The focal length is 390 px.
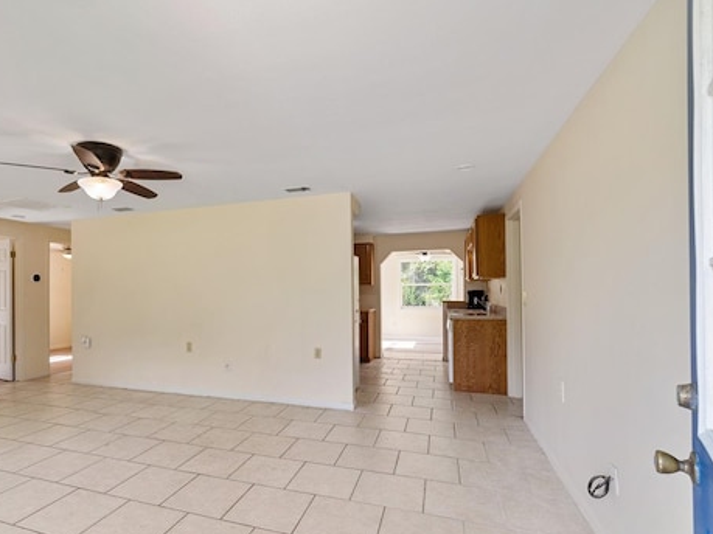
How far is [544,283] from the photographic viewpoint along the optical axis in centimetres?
307

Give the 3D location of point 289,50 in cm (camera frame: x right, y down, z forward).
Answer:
(-30, -92, 169)

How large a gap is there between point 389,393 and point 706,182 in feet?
14.0

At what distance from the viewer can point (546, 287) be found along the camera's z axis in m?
3.03

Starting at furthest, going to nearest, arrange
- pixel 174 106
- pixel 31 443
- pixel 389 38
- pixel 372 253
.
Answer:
1. pixel 372 253
2. pixel 31 443
3. pixel 174 106
4. pixel 389 38

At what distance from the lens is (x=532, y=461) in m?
2.91

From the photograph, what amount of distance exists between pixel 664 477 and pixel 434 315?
28.7ft

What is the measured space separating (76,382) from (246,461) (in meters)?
3.74

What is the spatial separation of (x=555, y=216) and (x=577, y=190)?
430 mm

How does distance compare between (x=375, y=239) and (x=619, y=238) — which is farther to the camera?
(x=375, y=239)

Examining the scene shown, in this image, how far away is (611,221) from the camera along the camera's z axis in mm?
1951

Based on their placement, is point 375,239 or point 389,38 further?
point 375,239

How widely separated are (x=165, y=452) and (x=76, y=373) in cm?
319

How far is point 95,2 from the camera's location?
4.28ft

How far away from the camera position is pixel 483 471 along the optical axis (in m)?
2.73

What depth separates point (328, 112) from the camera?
230 cm

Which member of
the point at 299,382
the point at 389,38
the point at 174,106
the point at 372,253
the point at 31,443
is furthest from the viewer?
the point at 372,253

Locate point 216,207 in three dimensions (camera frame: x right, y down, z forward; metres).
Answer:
(-1.71, -0.71, 4.51)

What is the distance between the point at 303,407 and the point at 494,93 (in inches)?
133

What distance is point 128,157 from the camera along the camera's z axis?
2769mm

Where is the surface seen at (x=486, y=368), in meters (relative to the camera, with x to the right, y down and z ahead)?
(1.50, 1.24, 4.86)

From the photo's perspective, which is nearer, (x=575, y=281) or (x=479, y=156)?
(x=575, y=281)

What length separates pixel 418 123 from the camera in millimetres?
2529
